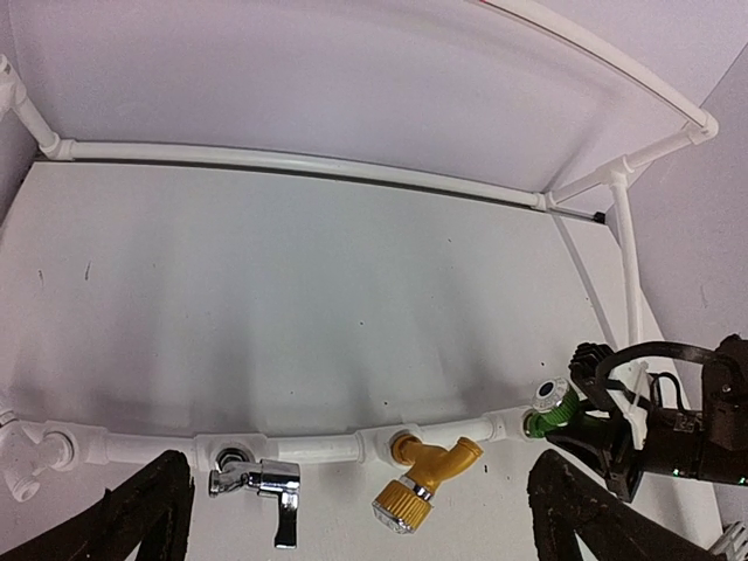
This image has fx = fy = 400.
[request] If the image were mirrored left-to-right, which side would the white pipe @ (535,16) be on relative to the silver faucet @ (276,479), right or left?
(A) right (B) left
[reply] (B) left
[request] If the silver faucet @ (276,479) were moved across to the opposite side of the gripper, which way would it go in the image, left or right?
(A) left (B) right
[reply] (B) right
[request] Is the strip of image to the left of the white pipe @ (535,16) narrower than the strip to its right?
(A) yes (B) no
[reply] (B) no
